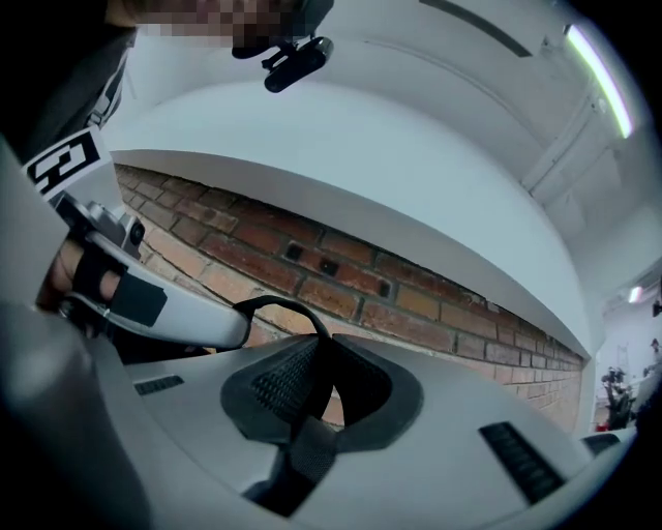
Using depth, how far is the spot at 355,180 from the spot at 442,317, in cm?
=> 32.8
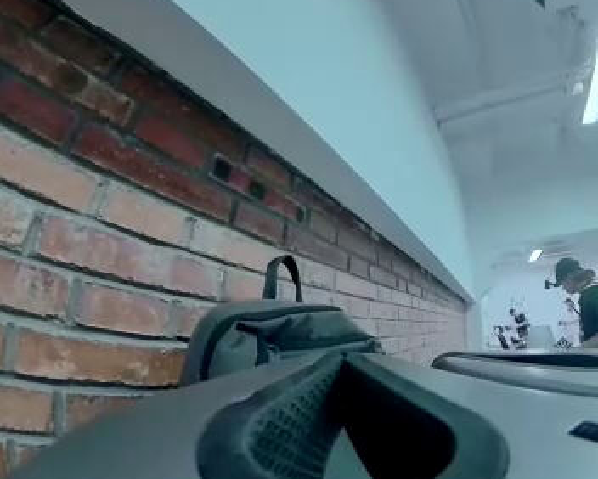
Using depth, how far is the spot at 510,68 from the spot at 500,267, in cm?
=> 275.7
